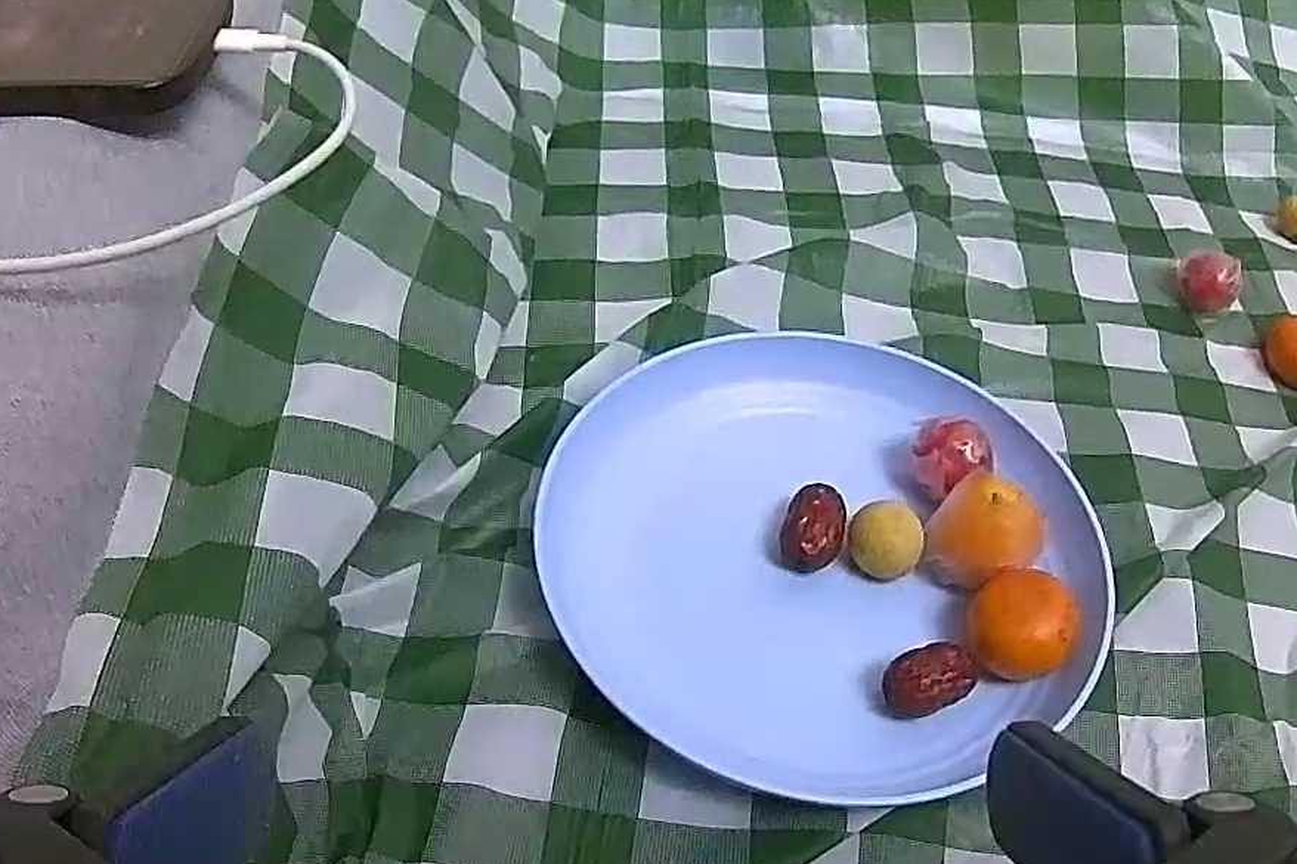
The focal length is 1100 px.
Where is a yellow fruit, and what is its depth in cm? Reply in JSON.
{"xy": [888, 539], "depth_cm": 37.2}
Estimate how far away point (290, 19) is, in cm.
38.5
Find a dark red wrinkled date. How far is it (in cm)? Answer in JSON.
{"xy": [814, 520], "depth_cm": 37.6}
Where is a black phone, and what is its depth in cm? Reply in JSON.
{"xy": [108, 53], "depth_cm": 29.8}
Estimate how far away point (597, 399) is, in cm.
39.8
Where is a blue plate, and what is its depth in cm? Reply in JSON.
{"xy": [740, 660], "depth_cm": 35.5}
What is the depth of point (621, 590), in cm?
36.7
